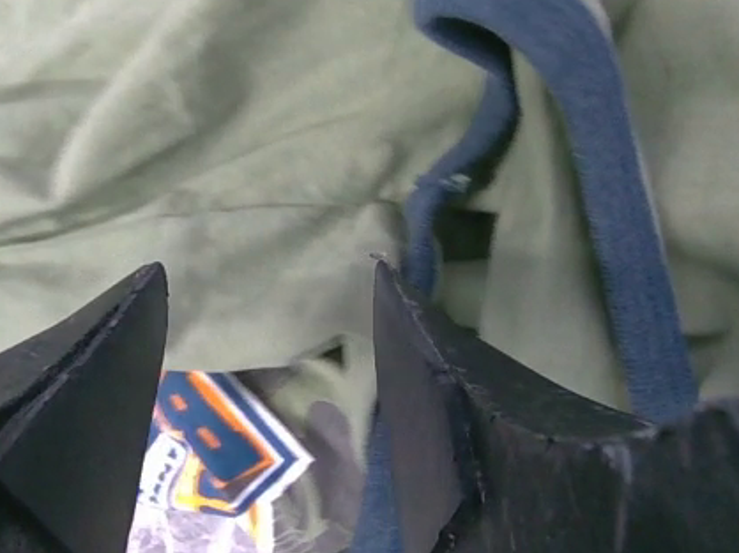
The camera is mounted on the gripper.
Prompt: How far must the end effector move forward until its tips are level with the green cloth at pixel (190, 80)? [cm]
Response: 7.8

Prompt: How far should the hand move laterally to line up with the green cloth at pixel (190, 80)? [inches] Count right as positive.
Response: -1.0

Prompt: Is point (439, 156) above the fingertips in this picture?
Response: yes

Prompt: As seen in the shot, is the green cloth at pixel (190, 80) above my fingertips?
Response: yes

